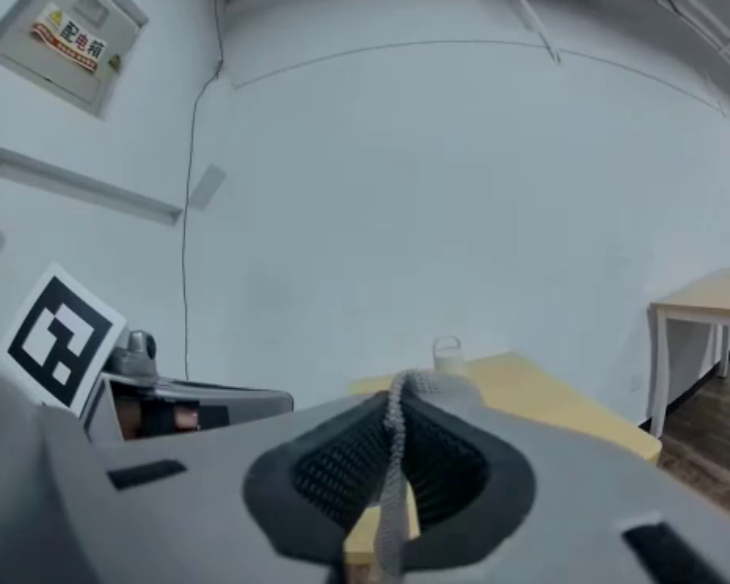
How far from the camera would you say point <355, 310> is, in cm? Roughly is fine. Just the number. 81
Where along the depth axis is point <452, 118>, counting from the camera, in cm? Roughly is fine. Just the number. 73
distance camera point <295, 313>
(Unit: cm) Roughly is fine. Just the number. 84
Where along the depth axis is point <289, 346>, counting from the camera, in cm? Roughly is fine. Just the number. 85
